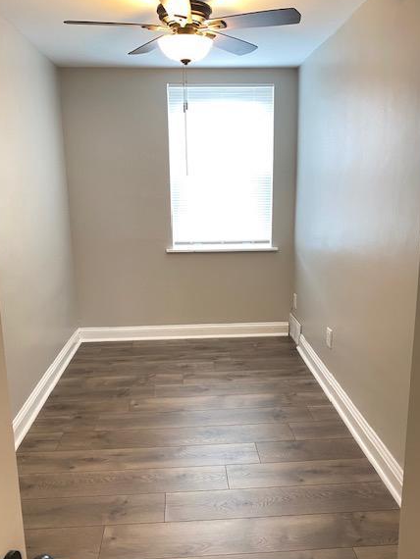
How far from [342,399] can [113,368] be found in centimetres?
182

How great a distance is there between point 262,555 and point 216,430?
3.18ft

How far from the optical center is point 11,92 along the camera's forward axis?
2785 millimetres

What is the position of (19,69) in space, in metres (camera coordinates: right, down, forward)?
(-1.21, -1.33, 2.92)

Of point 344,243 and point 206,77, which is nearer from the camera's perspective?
point 344,243

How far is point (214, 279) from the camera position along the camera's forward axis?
434cm

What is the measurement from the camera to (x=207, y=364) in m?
3.76

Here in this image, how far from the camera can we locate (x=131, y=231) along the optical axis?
4.20 meters

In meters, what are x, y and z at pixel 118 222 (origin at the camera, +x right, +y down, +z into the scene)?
(-0.83, -0.52, 4.18)

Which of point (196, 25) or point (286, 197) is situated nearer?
point (196, 25)

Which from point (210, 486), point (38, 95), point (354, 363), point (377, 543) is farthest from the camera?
point (38, 95)

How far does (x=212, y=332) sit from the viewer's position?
4408 millimetres

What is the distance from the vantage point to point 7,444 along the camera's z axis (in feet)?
3.10

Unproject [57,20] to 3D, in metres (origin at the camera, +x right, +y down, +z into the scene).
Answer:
(-0.89, -1.51, 2.70)

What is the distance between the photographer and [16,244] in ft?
9.07

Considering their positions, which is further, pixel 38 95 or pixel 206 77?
pixel 206 77

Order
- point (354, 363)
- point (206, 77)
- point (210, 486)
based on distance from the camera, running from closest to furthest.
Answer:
point (210, 486), point (354, 363), point (206, 77)

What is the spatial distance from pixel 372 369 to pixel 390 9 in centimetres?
180

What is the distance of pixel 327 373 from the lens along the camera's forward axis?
10.7ft

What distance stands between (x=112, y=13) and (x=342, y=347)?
2413 millimetres

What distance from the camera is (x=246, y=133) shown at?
4.09 meters

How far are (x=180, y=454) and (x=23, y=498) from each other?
2.66 feet

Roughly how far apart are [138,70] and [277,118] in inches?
49.3
